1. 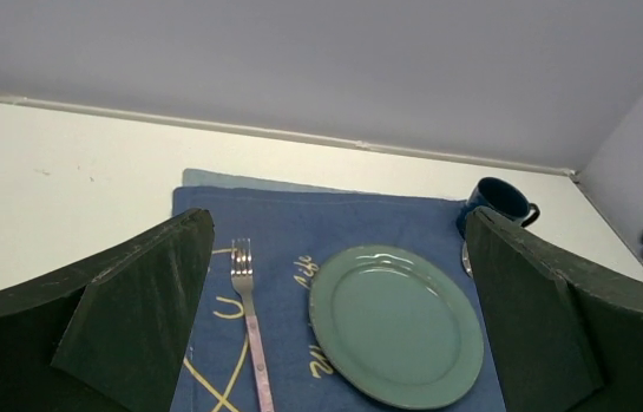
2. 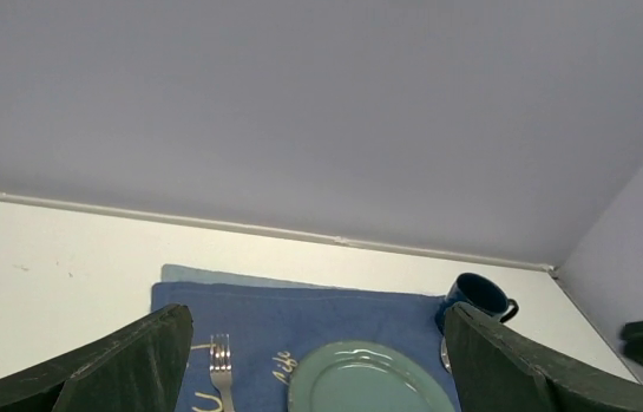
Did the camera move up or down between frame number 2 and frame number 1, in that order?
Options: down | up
down

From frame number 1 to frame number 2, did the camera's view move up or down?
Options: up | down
up

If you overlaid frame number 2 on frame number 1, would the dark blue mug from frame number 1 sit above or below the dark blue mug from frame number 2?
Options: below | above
above

